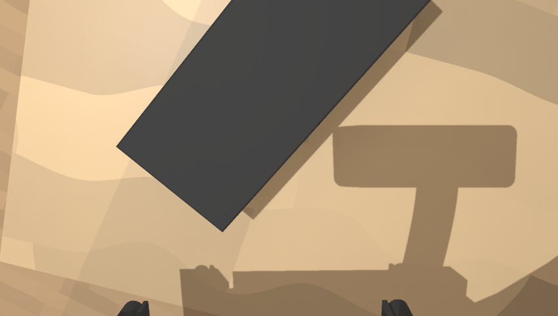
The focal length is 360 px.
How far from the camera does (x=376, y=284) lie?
7.33 inches

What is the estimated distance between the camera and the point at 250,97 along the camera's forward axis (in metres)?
0.132

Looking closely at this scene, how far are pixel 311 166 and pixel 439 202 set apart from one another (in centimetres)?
6.5

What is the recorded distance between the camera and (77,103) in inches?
6.70

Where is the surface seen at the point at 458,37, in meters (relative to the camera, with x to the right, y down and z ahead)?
(0.079, -0.053, 0.161)

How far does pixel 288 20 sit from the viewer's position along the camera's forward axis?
126 mm

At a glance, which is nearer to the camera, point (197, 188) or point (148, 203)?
point (197, 188)

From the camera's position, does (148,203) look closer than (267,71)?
No

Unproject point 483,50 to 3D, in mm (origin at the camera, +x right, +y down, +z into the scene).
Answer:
(91, -48, 162)

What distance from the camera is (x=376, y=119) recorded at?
0.169m

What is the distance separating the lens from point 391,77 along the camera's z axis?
0.542 ft

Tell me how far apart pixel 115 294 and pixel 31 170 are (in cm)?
7.5

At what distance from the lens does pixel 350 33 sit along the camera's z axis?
0.127 m

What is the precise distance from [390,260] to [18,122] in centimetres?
19.2

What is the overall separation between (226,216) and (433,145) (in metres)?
0.102

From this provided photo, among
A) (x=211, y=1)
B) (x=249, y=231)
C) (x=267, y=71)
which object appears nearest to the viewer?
(x=267, y=71)

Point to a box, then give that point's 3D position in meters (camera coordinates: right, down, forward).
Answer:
[257,95], at (-0.008, -0.023, 0.132)

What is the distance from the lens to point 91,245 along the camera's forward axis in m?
0.184
